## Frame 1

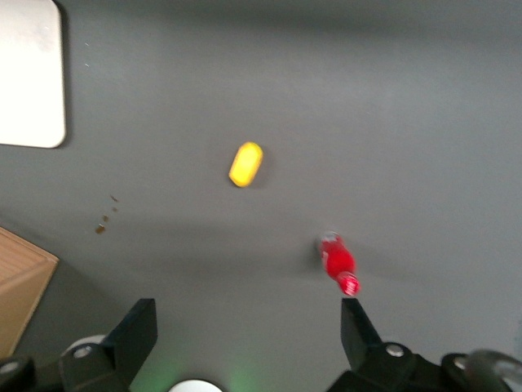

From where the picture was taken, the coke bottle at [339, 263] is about 19.6 inches away.
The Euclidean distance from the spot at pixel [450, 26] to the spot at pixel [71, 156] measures 29.4 inches.
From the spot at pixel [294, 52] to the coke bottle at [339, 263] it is 14.9 inches.
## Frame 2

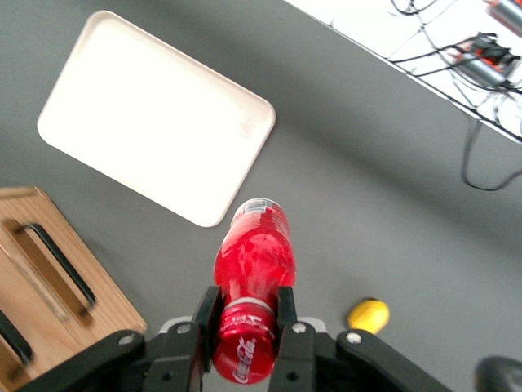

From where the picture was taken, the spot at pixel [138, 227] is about 23.9 inches away.
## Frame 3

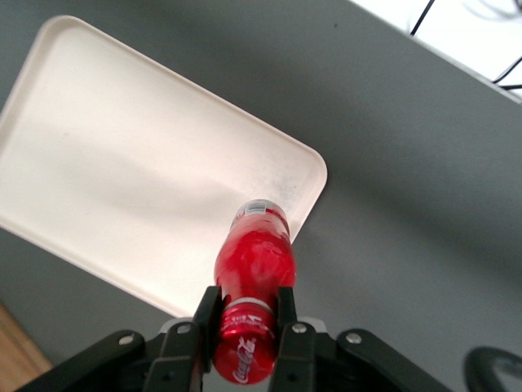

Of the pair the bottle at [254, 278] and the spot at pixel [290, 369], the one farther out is the bottle at [254, 278].
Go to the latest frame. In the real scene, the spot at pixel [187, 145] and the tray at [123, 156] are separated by 3.2 inches, point to point.
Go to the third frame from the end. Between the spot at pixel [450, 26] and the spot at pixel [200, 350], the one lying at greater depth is the spot at pixel [200, 350].
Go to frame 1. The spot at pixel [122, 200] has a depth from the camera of 24.5 inches.
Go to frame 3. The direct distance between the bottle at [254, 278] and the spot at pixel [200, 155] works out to 10.5 inches.
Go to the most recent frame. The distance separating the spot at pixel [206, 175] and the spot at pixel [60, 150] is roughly 7.2 inches.
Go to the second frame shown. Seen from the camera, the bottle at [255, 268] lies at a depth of 6.1 inches.
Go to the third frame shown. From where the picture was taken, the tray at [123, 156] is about 15.3 inches away.
